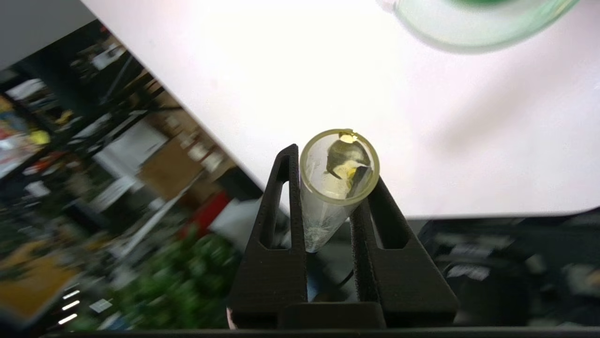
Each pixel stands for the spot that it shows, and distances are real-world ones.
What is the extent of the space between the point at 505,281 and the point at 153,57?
506 millimetres

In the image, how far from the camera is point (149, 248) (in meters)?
3.15

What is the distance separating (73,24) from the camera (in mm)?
768

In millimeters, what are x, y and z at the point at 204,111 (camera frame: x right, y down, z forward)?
(-139, -82, 452)

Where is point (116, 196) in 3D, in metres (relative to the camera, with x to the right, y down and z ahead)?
(-1.491, 0.249, 2.481)

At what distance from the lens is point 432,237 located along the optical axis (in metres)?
0.37

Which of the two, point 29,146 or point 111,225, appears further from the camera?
point 111,225

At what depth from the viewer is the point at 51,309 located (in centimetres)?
298.1

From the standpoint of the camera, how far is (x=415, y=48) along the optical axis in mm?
217

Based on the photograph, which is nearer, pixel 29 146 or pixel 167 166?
pixel 29 146

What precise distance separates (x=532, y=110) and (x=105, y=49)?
2.44 metres

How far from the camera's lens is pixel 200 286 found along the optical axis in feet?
6.60

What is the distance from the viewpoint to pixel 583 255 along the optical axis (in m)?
0.26

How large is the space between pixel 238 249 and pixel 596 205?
7.297 ft

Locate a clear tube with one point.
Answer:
(333, 188)

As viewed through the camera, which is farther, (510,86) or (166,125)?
(166,125)

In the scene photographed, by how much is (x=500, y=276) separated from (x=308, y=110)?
0.857ft

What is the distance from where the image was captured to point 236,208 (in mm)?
2542
